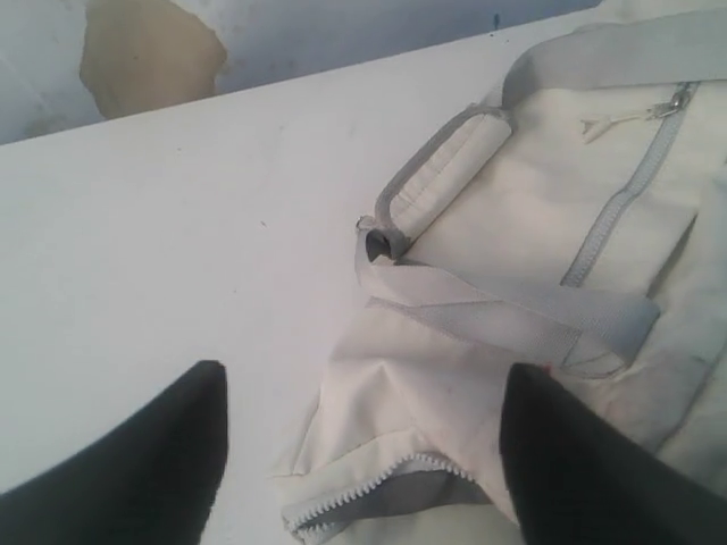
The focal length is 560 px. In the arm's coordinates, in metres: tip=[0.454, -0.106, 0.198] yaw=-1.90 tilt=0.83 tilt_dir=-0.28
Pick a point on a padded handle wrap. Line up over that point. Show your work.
Padded handle wrap: pixel (443, 170)
Going straight down, the gripper lands at: (380, 469)
Gap right in the picture ≈ 0.046 m
Gap up in the picture ≈ 0.199 m
Picture right, in the arm's axes = (cos(yaw), sin(yaw)) = (cos(-1.90), sin(-1.90)) = (-0.323, -0.946)
Picture up, in the arm's axes = (-sin(yaw), cos(yaw)) = (0.946, -0.323)
Move = gap right × picture right + gap up × picture up = 0.046 × (-0.323, -0.946) + 0.199 × (0.946, -0.323) = (0.173, -0.108) m
Target = tip + move = (0.454, -0.106) + (0.173, -0.108) = (0.627, -0.214) m
Distance to move = √(0.173² + (-0.108)²) = 0.204 m
Lined up before moving (within 0.02 m)? 0.204 ≥ 0.02, so no
